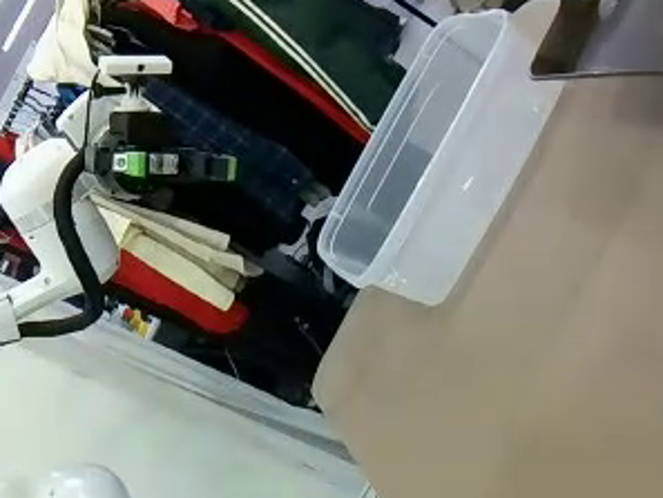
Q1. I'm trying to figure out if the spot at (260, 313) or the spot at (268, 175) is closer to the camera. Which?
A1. The spot at (268, 175) is nearer.

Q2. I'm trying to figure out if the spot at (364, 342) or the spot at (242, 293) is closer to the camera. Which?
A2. The spot at (364, 342) is nearer.

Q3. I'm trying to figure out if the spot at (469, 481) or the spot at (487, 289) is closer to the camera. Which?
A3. The spot at (469, 481) is nearer.

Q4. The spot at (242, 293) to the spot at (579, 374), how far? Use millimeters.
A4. The distance is about 1651 mm.

